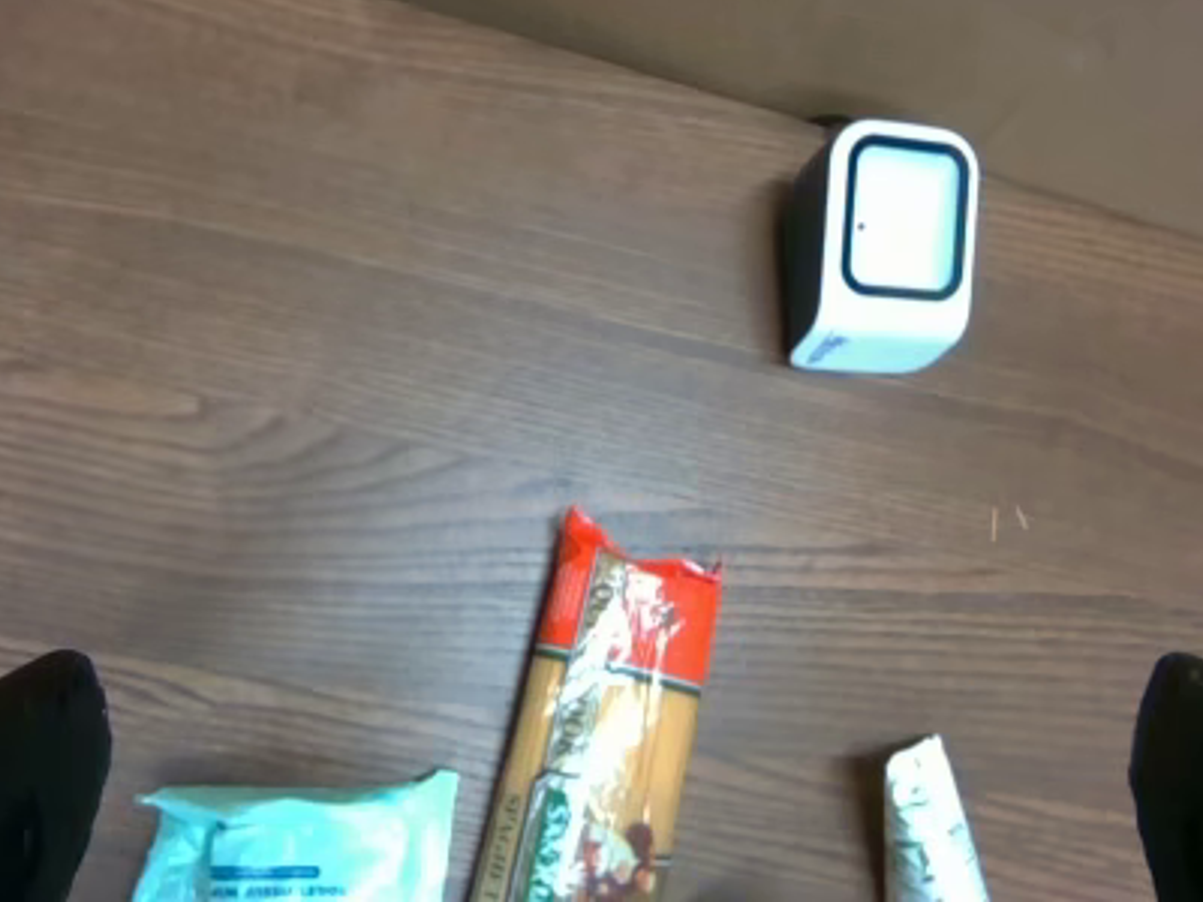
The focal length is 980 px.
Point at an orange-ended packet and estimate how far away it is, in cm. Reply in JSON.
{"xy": [578, 843], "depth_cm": 42.8}
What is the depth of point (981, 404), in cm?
59.0
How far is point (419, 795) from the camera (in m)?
0.43
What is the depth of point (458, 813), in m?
0.45
